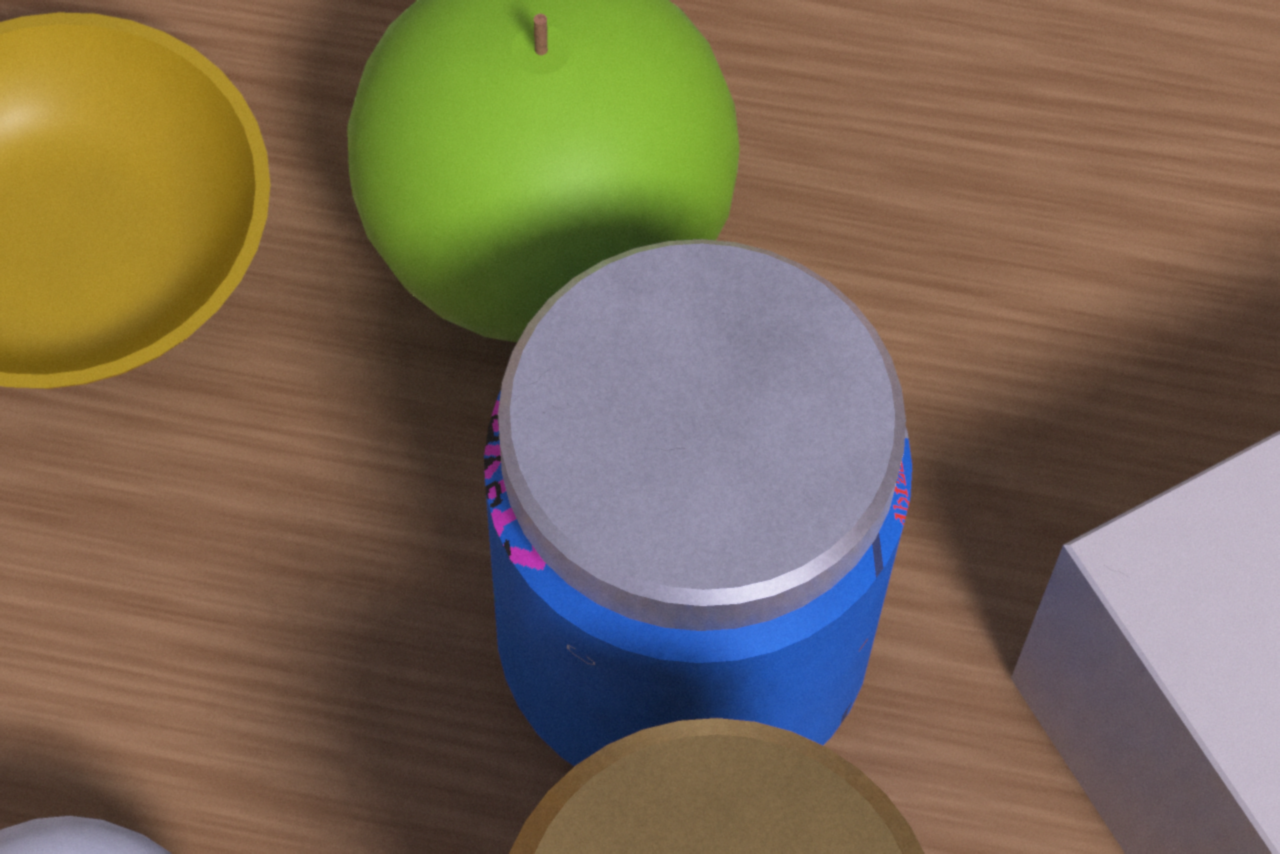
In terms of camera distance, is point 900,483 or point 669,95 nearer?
point 900,483

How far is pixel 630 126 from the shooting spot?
522 millimetres

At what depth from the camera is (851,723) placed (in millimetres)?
542

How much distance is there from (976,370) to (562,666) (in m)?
0.135

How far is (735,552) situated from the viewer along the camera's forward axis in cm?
44.9

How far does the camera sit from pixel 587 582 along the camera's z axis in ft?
1.488

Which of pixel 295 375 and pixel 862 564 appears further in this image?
pixel 295 375

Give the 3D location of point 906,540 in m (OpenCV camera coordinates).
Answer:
(0.054, 0.023, 0.560)

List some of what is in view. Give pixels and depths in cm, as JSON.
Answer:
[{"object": "jar", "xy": [693, 497], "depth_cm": 45.3}]

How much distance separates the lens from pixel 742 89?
0.606m

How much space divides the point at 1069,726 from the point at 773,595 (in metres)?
0.104

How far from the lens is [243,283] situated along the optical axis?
583mm

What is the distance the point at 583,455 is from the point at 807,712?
78mm

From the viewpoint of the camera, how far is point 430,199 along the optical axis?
0.525 meters

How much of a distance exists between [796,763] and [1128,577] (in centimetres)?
9.8

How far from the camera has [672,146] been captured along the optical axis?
1.730 ft

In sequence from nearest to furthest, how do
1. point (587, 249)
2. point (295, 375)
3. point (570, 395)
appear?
1. point (570, 395)
2. point (587, 249)
3. point (295, 375)

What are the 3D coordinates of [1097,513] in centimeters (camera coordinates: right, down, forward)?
(9.3, 1.8, 56.3)
